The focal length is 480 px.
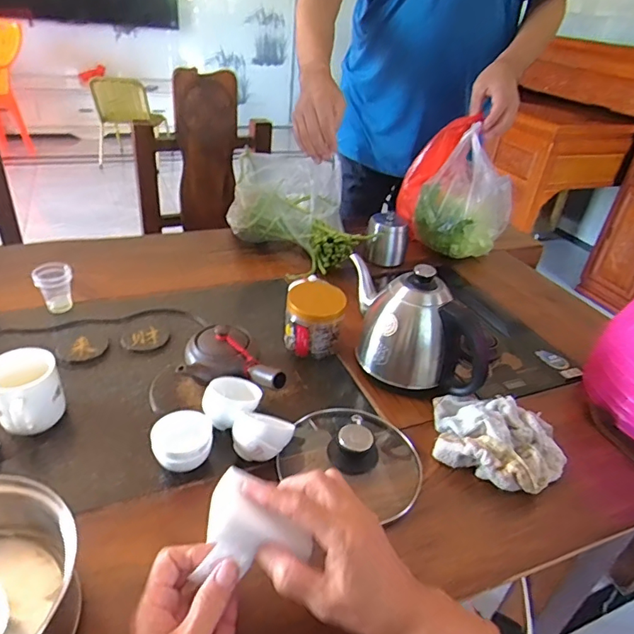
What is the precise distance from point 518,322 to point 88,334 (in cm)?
69.9

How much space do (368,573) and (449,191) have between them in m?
0.724

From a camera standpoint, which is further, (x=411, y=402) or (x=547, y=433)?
(x=411, y=402)

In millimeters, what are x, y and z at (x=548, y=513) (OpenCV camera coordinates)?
(251, 213, 526)

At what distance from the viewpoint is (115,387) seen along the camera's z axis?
62.5 cm

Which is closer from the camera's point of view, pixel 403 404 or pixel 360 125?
pixel 403 404

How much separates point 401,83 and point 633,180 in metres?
1.560

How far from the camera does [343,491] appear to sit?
1.311 ft

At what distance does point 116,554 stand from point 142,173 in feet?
3.855

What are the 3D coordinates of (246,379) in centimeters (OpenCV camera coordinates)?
(-8.8, 7.8, 60.2)

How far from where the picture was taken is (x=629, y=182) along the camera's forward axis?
2109 mm

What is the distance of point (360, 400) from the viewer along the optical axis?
66.0 cm

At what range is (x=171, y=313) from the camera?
75.9 centimetres

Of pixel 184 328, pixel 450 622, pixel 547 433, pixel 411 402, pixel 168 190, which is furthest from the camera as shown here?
pixel 168 190

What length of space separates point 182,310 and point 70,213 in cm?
222.6

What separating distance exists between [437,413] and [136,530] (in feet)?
1.219

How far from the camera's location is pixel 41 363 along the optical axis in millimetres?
543

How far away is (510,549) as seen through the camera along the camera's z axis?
1.597ft

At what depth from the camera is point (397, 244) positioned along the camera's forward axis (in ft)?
3.056

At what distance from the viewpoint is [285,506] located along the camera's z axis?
1.191ft

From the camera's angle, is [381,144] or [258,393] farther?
[381,144]

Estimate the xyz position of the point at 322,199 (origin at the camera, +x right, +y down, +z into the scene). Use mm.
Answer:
(12, -233, 962)

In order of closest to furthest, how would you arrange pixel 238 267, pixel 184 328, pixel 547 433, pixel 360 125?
1. pixel 547 433
2. pixel 184 328
3. pixel 238 267
4. pixel 360 125
